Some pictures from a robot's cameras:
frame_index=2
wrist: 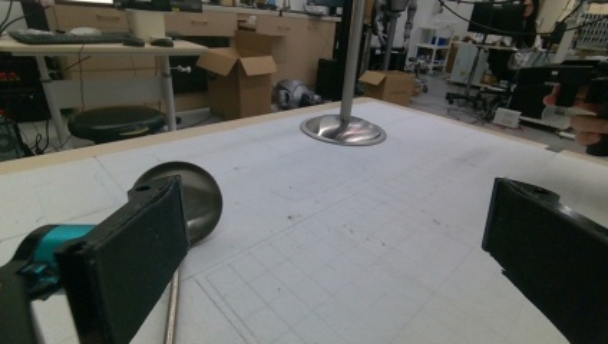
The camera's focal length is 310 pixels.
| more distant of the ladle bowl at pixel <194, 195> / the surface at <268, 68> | The surface at <268, 68>. |
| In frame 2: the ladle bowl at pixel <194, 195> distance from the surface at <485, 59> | 4.5 m. |
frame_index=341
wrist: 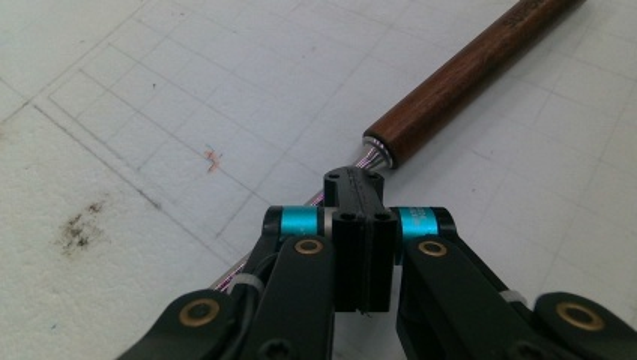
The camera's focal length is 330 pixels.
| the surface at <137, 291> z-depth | 0.1 m. |
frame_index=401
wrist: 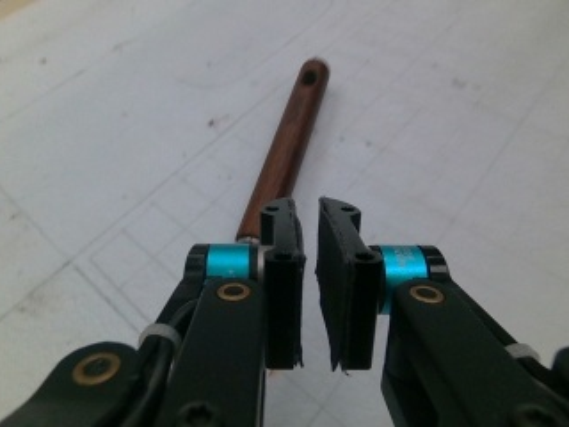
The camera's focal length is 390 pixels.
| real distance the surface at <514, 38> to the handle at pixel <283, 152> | 0.2 m. |
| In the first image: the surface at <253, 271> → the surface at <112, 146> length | 0.3 m. |
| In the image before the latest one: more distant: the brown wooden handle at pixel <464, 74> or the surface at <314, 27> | The surface at <314, 27>. |
